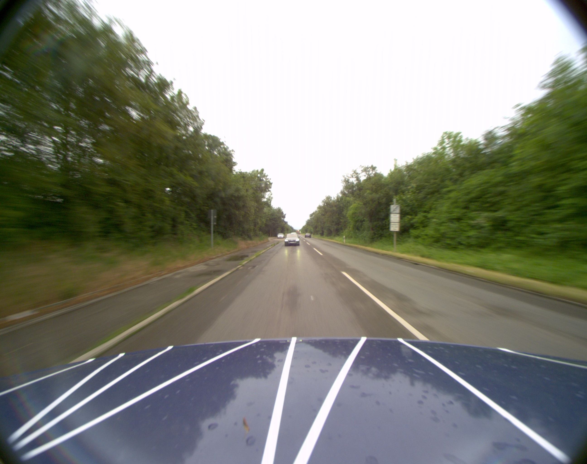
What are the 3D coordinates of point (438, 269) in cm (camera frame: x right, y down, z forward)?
(616, 150, 885)

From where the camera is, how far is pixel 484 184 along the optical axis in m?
11.7

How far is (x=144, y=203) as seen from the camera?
9.14 meters

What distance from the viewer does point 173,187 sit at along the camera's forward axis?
10.4 m

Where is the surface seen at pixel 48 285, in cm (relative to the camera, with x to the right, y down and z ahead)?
(-556, 114, 465)

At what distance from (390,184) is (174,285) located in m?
21.5

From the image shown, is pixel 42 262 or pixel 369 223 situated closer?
pixel 42 262

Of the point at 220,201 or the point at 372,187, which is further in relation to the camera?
the point at 372,187

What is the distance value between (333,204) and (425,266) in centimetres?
3544

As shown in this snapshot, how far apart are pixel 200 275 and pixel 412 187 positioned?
1947 centimetres

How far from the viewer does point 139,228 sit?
9.16 metres

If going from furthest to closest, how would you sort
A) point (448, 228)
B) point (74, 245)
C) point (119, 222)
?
1. point (448, 228)
2. point (119, 222)
3. point (74, 245)

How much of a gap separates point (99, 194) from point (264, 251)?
39.3 ft

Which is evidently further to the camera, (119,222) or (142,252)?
(142,252)

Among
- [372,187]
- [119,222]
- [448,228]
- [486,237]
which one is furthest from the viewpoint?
[372,187]

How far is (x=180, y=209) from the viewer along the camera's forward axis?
38.8 ft

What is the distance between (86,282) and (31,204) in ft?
12.9

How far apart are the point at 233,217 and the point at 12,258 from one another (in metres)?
14.9

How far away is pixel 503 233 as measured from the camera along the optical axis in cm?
1085

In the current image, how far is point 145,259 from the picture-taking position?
779 cm

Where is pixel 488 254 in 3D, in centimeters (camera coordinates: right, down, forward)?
(973, 99, 1034)

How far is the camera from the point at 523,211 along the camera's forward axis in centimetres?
966

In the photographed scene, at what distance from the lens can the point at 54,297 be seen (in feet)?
14.7
